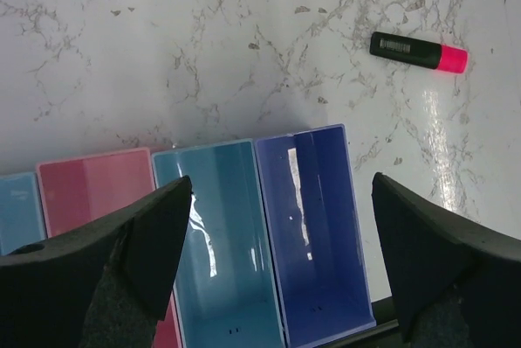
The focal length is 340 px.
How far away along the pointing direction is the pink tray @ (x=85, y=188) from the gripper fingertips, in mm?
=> 75
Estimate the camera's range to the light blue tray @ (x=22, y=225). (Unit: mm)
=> 284
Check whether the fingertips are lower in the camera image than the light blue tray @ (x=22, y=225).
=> no
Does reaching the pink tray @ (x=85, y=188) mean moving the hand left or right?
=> left
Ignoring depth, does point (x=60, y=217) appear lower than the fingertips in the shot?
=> yes
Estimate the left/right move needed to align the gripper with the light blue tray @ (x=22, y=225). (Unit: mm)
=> 218 left
